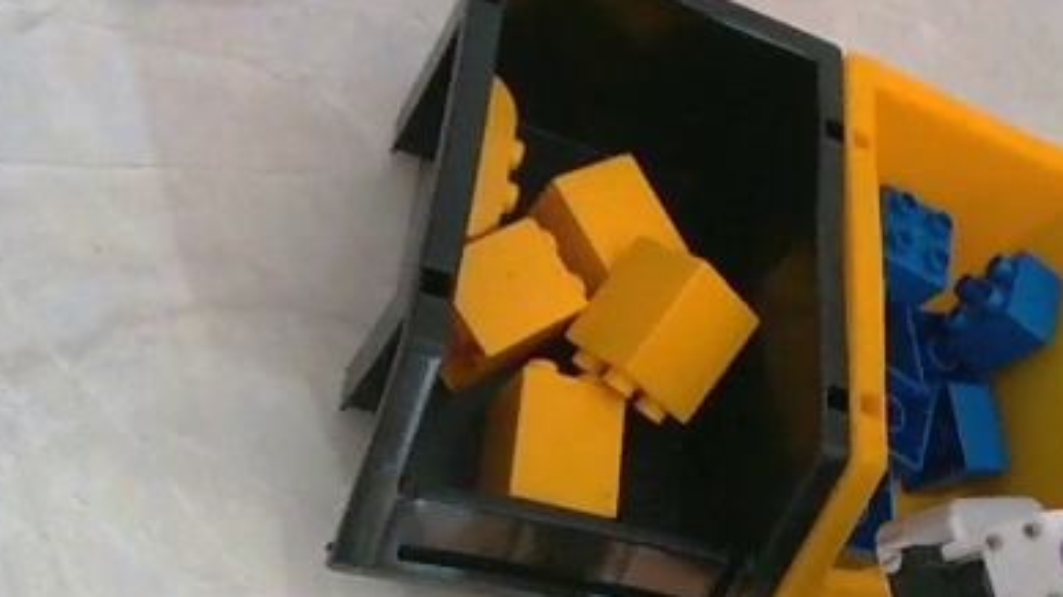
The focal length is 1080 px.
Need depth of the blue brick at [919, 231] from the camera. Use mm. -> From where the picture was taken, the blue brick at [919, 231] is about 379 millimeters away.
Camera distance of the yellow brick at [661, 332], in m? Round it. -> The yellow brick at [661, 332] appears at a camera distance of 0.30 meters.
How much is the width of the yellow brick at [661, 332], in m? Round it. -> The real width of the yellow brick at [661, 332] is roughly 0.04 meters.
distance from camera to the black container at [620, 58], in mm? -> Measured from the camera, the black container at [620, 58] is 338 millimeters away.
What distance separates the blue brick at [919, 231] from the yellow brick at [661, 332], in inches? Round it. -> Measured point to point, the blue brick at [919, 231] and the yellow brick at [661, 332] are 5 inches apart.
